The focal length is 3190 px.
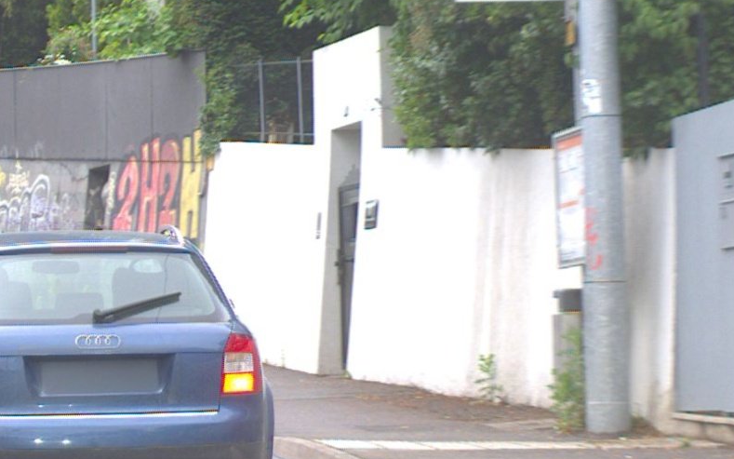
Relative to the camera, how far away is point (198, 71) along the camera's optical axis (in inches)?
1403

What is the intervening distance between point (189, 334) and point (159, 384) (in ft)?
0.83

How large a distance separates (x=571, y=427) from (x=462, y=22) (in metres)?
3.54

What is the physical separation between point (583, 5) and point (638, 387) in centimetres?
255

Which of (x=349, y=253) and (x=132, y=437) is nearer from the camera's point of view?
(x=132, y=437)

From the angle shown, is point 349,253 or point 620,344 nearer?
point 620,344

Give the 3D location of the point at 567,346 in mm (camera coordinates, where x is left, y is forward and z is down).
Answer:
(-1444, 22974, 837)

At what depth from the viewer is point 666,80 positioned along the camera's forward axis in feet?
67.2

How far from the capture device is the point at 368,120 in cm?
2927

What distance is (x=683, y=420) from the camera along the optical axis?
20110mm

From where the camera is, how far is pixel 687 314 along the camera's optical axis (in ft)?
66.3

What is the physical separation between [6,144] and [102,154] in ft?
16.8

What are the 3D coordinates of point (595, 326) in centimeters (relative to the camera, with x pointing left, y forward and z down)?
(-148, 2075, 62)

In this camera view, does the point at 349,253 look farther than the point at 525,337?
Yes

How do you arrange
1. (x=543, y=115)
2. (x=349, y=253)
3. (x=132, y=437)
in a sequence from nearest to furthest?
(x=132, y=437), (x=543, y=115), (x=349, y=253)

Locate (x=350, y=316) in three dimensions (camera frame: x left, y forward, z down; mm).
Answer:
(153, 29519, 795)

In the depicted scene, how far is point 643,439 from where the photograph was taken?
2002 centimetres

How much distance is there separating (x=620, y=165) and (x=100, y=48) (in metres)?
22.5

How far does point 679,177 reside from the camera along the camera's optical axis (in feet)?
67.7

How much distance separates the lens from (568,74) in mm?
23456

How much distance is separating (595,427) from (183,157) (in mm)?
16677

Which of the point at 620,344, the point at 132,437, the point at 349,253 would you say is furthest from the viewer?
the point at 349,253

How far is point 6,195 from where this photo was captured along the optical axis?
44.9 m
